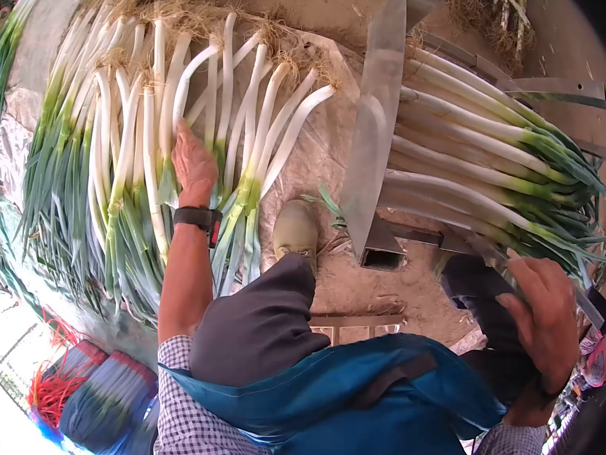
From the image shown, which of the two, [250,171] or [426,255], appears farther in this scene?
[426,255]

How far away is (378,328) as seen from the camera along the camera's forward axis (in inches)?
28.35

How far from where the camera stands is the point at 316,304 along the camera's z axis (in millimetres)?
682

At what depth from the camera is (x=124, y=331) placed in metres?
0.767

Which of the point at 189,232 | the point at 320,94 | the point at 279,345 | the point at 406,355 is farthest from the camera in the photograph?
the point at 320,94

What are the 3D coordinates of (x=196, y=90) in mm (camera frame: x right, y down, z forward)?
(-218, -292, 418)

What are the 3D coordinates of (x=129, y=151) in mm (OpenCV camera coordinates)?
(-346, -155, 380)

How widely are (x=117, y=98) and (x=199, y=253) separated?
41.6 centimetres

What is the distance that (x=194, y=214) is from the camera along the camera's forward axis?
33.4cm

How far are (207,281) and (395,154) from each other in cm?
30.7

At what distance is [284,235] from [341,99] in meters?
0.336

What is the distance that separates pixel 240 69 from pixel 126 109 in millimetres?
260

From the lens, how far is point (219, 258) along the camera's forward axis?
1.814 feet

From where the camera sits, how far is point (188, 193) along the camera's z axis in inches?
13.89

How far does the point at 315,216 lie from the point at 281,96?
284mm

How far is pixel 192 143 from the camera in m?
0.371

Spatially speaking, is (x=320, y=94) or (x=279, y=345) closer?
(x=279, y=345)

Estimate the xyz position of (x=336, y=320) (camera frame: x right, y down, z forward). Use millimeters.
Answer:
(103, 272, 677)

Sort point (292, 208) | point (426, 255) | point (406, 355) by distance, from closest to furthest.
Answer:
point (406, 355) < point (292, 208) < point (426, 255)

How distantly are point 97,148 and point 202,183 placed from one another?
29.1 cm

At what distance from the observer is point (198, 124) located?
0.480m

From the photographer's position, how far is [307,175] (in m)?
0.538

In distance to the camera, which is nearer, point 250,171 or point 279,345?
point 279,345
